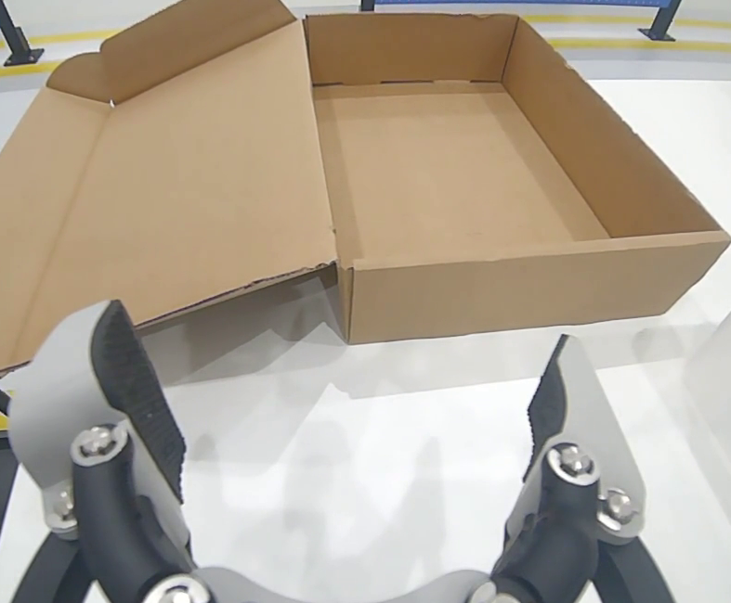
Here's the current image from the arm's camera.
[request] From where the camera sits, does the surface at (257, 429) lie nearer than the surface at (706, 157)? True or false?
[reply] true
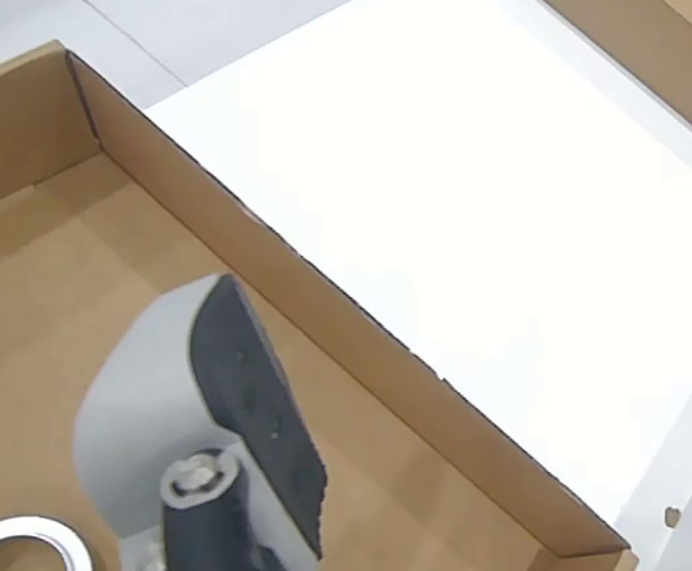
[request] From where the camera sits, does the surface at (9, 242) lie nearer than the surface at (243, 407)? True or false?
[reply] false
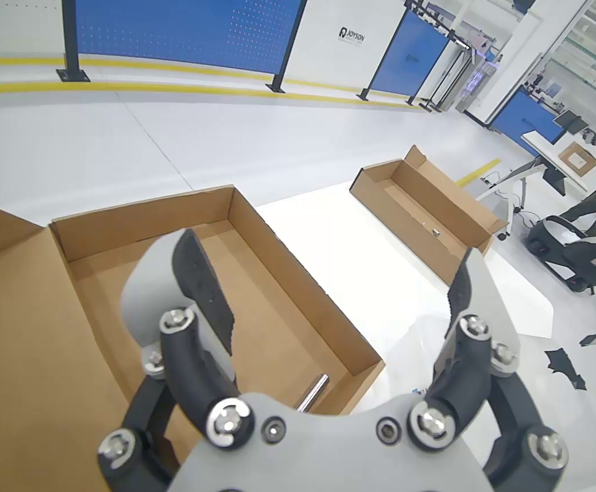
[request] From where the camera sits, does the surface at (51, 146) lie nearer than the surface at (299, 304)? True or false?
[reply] false
